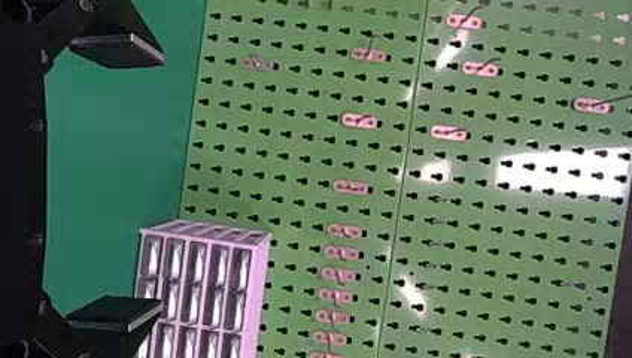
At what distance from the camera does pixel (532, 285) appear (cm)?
71.5
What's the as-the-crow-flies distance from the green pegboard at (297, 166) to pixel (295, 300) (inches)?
12.1
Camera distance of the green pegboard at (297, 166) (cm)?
73.1
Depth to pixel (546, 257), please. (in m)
0.712
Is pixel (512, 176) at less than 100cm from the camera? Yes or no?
yes
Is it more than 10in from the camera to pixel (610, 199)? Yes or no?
yes
